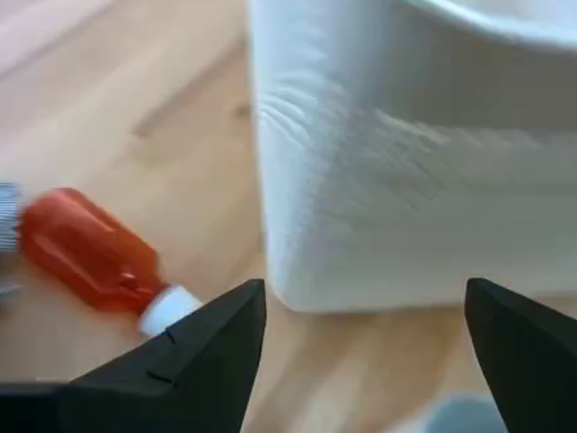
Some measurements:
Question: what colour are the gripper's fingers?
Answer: black or dark grey

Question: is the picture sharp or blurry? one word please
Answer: blurry

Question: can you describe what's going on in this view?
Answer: a gripper with two dark fingers is reaching over a wooden surface. a big white container takes up much of the upper right, and a small reddish bottle with a white cap lies on its side to the left. parts of a few other objects show at the edges.

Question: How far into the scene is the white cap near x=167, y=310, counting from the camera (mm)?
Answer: The range from the camera to the white cap near x=167, y=310 is 220 millimetres.

